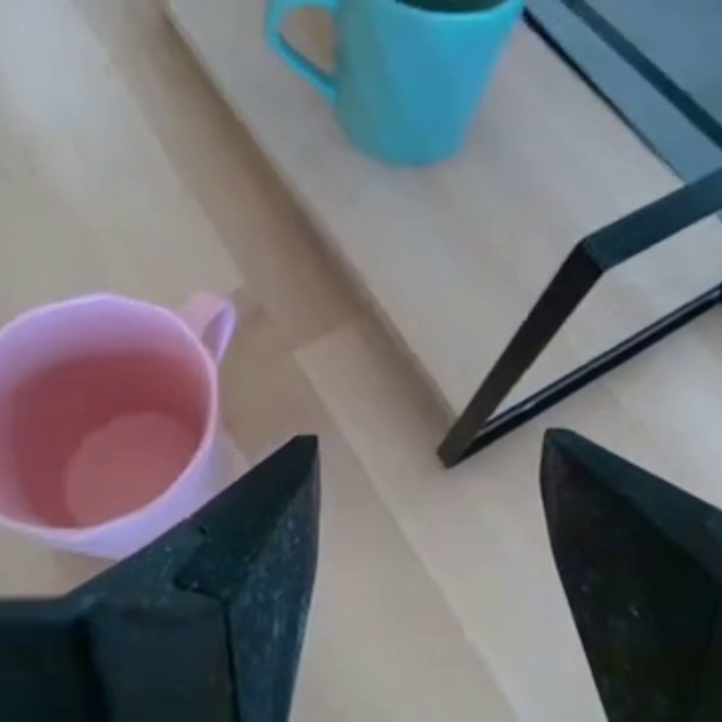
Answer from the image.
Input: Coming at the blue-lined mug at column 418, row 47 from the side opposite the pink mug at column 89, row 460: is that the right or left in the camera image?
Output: Right
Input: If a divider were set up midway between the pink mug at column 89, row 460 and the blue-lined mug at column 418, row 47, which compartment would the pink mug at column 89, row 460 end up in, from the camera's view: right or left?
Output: Left
